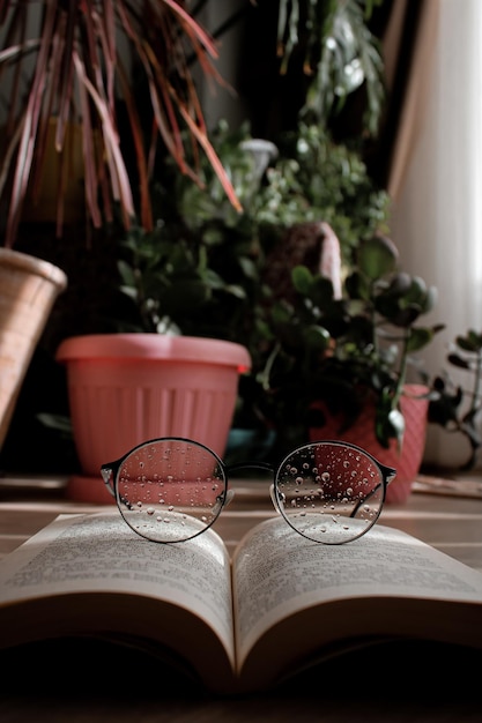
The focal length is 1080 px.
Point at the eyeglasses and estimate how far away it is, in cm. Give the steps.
Pixel: (200, 490)
Endpoints: (108, 487), (385, 490)
Span in the image = √((385 - 108)² + (490 - 487)²) = 277 px
True span ≈ 13.5 cm
Distance = focal length · true span / span in the image = 1080 · 13.5 / 277 = 52.6 cm
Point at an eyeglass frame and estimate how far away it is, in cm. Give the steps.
Pixel: (251, 464)
Endpoints: (101, 474), (387, 485)
Span in the image = √((387 - 101)² + (485 - 474)²) = 286 px
True span ≈ 14.0 cm
Distance = focal length · true span / span in the image = 1080 · 14.0 / 286 = 52.9 cm
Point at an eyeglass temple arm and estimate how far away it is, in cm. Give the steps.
Pixel: (384, 483)
Endpoints: (350, 516), (393, 469)
Span in the image = √((393 - 350)² + (516 - 469)²) = 64 px
True span ≈ 3.1 cm
Distance = focal length · true span / span in the image = 1080 · 3.1 / 64 = 52.3 cm
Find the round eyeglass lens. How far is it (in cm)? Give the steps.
Pixel: (330, 491)
Endpoints: (275, 479), (382, 504)
Span in the image = √((382 - 275)² + (504 - 479)²) = 110 px
True span ≈ 5.3 cm
Distance = focal length · true span / span in the image = 1080 · 5.3 / 110 = 52.0 cm
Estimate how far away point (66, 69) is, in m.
0.817
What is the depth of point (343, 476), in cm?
53.0
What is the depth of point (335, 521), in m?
0.510
